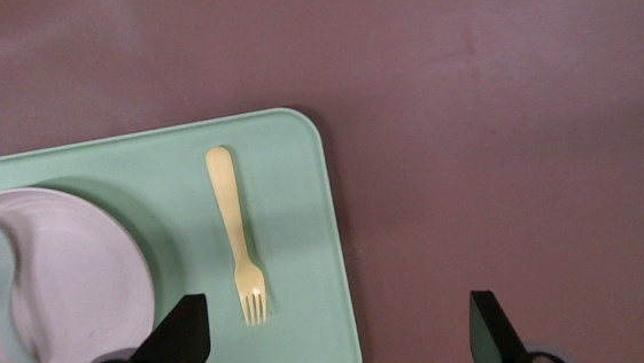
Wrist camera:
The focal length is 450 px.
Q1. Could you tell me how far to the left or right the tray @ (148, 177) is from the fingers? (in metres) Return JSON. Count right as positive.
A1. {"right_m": -0.18}

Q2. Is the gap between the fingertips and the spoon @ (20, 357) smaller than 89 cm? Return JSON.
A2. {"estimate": true}

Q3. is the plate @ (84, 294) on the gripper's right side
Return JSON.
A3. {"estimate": false}

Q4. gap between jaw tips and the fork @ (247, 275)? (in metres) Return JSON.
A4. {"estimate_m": 0.26}

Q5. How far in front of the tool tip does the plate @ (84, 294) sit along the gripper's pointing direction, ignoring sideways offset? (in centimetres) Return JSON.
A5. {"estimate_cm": 22}

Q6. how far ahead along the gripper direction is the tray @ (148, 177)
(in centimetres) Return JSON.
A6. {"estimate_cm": 22}

